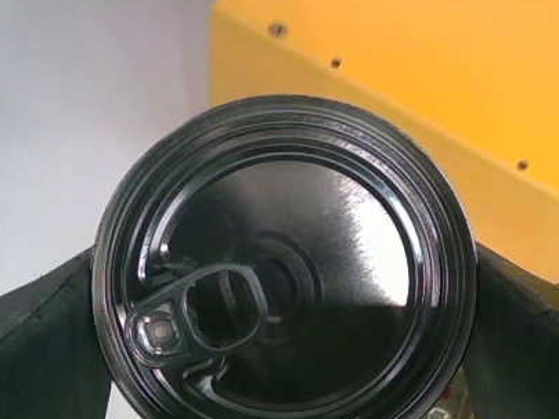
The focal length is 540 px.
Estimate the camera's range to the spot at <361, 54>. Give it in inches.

10.4 in

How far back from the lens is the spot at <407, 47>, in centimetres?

26.8 cm

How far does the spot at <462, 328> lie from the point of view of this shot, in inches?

4.7 in

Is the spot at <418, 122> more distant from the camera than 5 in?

yes

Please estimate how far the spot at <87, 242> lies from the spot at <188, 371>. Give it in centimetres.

48.2 cm

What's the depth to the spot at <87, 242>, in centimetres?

56.5 cm

